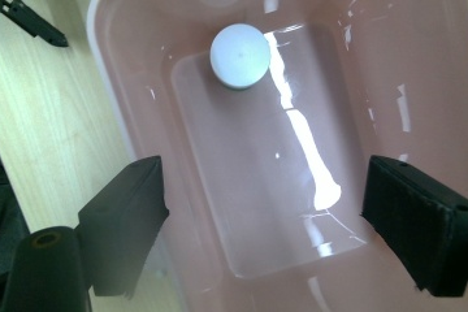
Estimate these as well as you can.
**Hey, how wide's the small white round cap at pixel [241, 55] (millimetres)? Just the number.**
41

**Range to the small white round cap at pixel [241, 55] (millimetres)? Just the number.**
186

